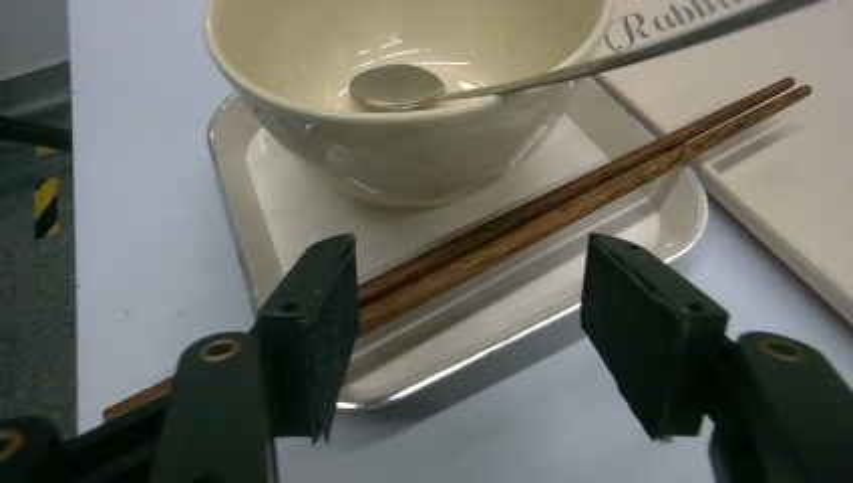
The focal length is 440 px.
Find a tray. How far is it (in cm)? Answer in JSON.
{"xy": [288, 212], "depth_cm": 16.7}
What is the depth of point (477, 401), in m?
0.127
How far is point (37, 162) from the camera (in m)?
1.066
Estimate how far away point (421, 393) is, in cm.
12.9
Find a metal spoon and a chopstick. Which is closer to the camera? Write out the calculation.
Metal spoon: pixel (393, 87), depth ~ 17.2 cm
Chopstick: pixel (399, 290), depth ~ 13.1 cm
Depths: 13.1 < 17.2
Closer: chopstick
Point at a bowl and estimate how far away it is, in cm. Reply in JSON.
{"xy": [413, 157], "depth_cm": 11.1}
